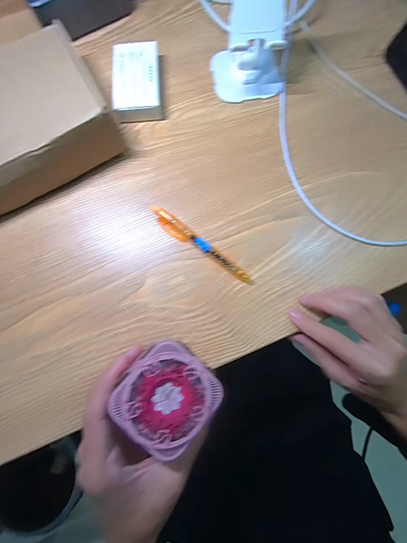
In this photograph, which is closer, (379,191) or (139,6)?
(379,191)

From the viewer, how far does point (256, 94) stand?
31.9 cm

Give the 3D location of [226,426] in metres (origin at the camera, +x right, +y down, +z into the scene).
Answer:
(0.043, 0.294, 0.452)

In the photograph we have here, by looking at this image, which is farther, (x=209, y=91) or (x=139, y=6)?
(x=139, y=6)

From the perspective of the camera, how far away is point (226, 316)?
0.846 ft

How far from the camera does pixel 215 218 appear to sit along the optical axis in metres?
0.282

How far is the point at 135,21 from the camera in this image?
1.158ft

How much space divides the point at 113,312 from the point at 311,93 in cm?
37.5

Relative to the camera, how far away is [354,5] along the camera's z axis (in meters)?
0.351

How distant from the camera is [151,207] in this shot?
0.931 ft

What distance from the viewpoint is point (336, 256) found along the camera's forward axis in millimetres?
270

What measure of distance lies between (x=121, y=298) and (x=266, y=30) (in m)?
0.333

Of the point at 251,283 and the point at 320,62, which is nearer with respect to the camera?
the point at 251,283

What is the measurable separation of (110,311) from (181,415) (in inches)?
5.25

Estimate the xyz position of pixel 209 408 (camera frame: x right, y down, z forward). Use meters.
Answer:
(0.004, 0.104, 0.182)

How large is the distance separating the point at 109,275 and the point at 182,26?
371 mm

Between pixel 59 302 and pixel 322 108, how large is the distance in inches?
15.84

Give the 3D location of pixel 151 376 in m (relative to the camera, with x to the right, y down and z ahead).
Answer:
(-0.038, 0.077, 0.176)

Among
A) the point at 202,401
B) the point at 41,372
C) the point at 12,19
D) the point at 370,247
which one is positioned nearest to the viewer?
the point at 202,401

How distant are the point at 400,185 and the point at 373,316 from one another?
18.5 cm

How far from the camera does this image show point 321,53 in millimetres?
331

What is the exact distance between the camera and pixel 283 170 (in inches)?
11.50

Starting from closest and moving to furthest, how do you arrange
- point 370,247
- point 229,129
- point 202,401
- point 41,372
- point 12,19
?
point 202,401, point 41,372, point 370,247, point 229,129, point 12,19
